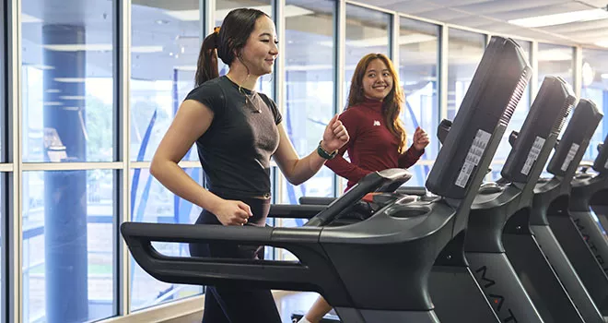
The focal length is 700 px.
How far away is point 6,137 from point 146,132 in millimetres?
1022

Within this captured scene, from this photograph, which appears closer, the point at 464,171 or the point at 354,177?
the point at 464,171

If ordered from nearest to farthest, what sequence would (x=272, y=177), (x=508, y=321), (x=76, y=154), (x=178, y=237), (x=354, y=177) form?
(x=178, y=237), (x=508, y=321), (x=354, y=177), (x=76, y=154), (x=272, y=177)

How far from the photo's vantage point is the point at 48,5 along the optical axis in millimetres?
3818

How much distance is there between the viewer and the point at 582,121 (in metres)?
3.07

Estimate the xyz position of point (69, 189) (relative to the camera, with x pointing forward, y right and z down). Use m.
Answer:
(3.96, -1.33, 0.16)

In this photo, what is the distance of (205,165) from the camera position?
1.80m

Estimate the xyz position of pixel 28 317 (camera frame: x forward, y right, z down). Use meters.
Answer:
(3.74, -1.48, 0.83)

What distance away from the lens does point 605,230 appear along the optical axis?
412 centimetres

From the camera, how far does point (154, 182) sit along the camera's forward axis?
4508 mm

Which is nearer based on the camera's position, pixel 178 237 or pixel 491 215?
pixel 178 237

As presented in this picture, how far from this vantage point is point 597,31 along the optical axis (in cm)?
747

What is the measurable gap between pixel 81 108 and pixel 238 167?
251 centimetres

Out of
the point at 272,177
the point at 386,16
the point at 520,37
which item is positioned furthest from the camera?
the point at 520,37

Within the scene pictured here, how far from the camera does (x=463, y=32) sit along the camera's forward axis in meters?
7.25

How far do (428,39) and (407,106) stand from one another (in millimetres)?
771

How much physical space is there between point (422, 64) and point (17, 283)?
4455 millimetres

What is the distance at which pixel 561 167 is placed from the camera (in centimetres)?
306

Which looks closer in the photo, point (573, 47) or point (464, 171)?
point (464, 171)

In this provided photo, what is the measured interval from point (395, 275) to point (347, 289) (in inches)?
4.1

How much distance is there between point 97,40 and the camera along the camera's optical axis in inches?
161

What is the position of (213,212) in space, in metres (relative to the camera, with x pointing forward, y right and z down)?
(1.61, -0.21, 0.12)

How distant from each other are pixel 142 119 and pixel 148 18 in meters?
0.64
